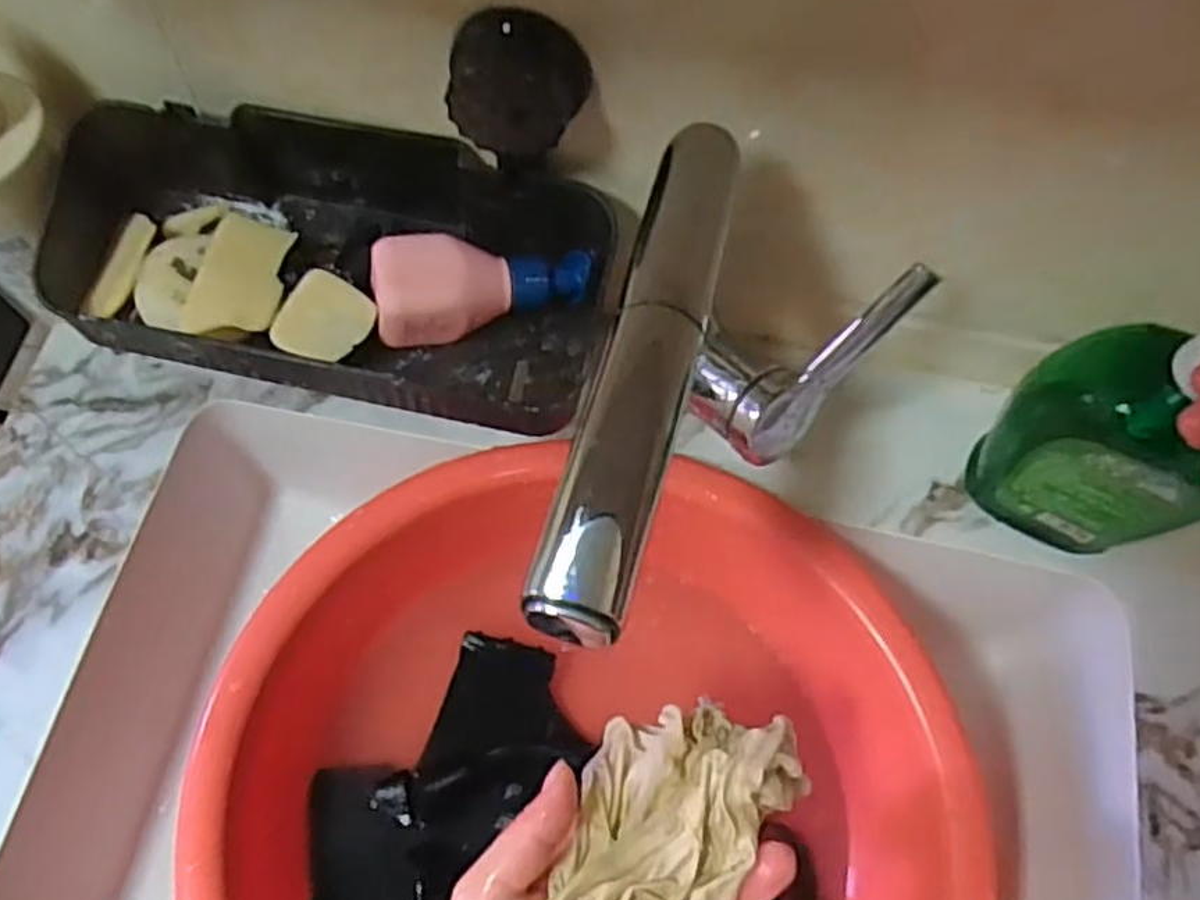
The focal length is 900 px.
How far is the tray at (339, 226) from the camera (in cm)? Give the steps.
Edge pixels: (52, 201), (608, 317)
Physical size ~ 27.4 cm
Size in pixels = sqrt((608 - 52)**2 + (317 - 201)**2) = 568 px
Distance from the camera = focal length * physical size / size in pixels = 900 * 27.4 / 568 = 43.4 cm
